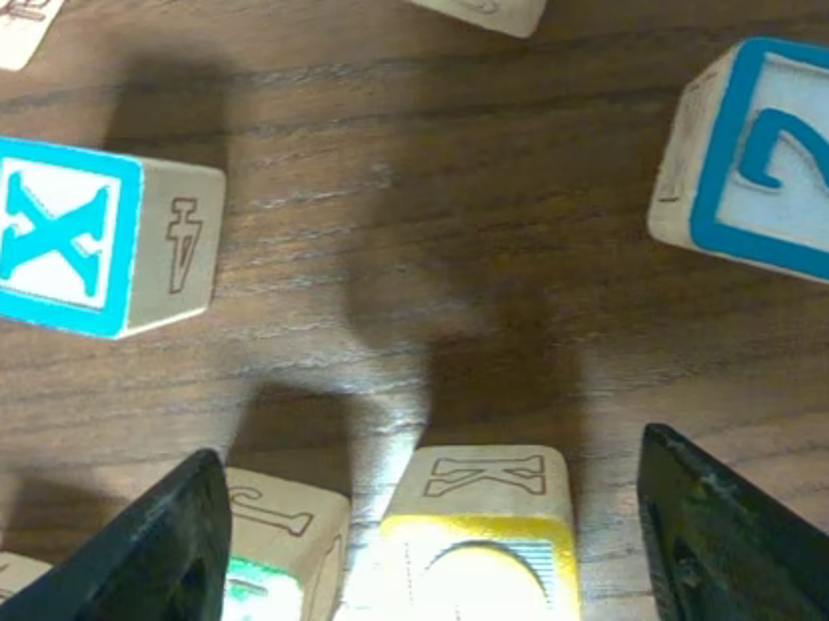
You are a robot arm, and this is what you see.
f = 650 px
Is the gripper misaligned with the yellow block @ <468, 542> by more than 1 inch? nope
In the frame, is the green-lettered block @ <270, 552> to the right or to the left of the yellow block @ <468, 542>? left
